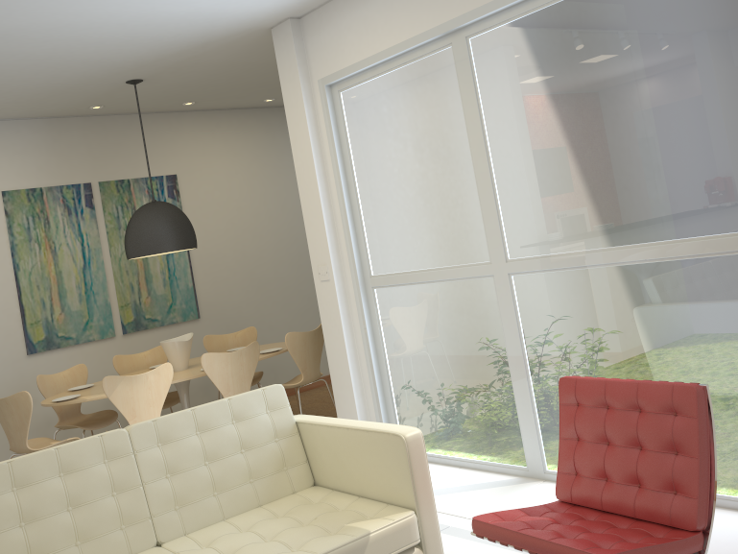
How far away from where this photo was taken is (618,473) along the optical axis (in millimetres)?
3344

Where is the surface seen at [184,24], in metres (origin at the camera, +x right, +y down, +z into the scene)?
(-1.26, -1.73, 5.70)

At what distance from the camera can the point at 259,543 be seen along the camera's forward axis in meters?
3.39

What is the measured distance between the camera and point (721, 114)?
148 inches

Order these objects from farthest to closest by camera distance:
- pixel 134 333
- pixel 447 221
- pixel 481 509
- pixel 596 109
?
pixel 134 333, pixel 447 221, pixel 481 509, pixel 596 109

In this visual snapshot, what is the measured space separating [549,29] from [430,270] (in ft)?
5.70

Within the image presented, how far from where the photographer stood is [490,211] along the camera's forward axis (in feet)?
16.2

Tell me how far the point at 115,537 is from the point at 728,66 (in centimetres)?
326

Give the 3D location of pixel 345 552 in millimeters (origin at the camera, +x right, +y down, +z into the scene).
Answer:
(-85, 1010, 3228)

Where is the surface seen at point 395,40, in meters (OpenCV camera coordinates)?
(0.17, -1.49, 5.25)

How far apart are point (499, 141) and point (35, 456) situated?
9.49 feet

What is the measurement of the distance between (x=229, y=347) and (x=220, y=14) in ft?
11.6

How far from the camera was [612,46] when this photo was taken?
13.5 feet

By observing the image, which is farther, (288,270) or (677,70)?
(288,270)

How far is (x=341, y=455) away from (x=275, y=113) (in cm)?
634

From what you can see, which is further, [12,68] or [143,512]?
[12,68]

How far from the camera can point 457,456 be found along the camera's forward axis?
18.2 feet

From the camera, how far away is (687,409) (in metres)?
3.12

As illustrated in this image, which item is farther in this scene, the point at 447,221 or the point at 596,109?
the point at 447,221

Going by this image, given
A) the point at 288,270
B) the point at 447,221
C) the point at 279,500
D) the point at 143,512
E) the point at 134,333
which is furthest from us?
the point at 288,270

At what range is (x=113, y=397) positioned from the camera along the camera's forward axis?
6.06 m

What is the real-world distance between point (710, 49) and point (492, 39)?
1323mm

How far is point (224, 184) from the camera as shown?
9072 millimetres
